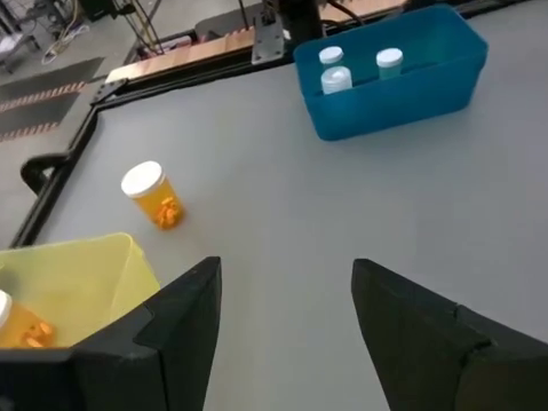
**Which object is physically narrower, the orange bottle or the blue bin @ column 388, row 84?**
orange bottle

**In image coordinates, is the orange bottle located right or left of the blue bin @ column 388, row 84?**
left

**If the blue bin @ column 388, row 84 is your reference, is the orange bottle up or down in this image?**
down

